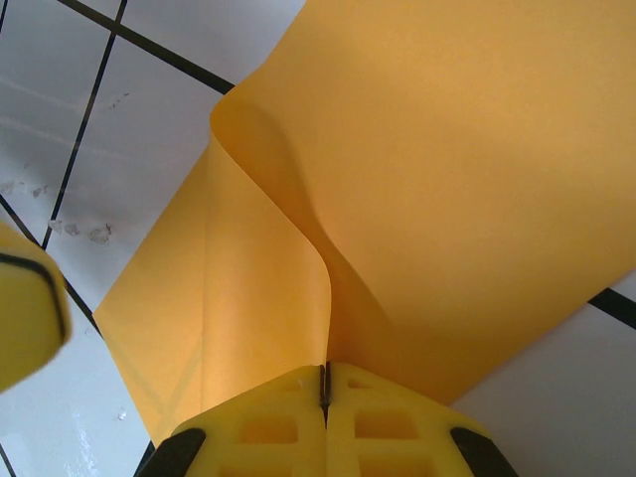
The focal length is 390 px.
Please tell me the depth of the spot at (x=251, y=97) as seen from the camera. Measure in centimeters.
Looks like 11.1 cm.

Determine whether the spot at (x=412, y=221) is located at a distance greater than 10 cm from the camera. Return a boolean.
False

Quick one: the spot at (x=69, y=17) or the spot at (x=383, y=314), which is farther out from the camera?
The spot at (x=69, y=17), it's more distant.

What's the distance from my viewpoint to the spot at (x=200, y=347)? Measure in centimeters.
Somewhere near 12.0 cm.

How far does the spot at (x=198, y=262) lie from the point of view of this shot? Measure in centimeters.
Maybe 12.1 cm.

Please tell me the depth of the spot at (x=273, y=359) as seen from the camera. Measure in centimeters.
It's about 10.0 cm away.

